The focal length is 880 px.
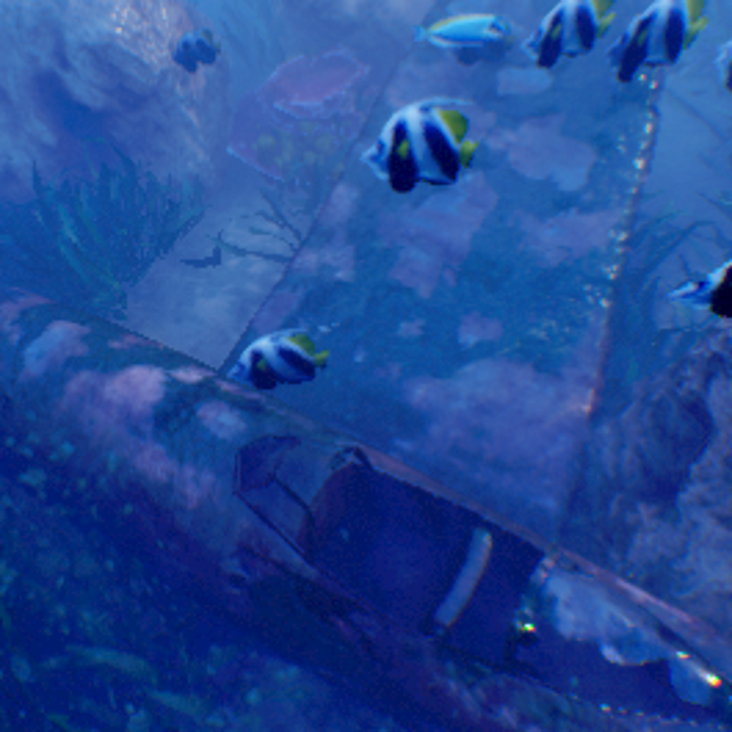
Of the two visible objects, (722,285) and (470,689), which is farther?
(470,689)

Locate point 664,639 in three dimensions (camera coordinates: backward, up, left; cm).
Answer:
(-445, -118, -124)

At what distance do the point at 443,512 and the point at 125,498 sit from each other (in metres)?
1.95

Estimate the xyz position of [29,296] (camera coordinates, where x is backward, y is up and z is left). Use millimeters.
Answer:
(-6771, 552, 2732)

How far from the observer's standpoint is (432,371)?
22.8 ft

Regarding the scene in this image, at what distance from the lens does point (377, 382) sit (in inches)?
274

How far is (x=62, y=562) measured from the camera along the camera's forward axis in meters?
6.12

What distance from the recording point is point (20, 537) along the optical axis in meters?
6.36

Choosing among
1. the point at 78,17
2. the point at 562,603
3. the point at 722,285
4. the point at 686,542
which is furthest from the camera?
the point at 78,17

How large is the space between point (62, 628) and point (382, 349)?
3.13 m

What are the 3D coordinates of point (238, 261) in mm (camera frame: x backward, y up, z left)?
(-8448, 1024, 1250)

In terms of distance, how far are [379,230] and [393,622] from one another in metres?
3.65

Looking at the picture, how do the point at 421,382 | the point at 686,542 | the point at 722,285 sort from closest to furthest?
1. the point at 722,285
2. the point at 686,542
3. the point at 421,382

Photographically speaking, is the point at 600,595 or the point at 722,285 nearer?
the point at 722,285

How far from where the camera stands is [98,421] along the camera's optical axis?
5.70 m

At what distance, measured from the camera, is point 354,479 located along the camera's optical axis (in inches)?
215

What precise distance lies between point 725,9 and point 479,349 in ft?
21.3

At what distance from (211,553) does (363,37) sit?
6.26 meters

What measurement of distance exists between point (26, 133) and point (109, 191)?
127 centimetres

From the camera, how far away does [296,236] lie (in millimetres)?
8427

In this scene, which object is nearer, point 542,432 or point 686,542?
point 686,542

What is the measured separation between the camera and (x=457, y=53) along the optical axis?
23.3ft

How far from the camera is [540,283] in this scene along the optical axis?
23.4ft
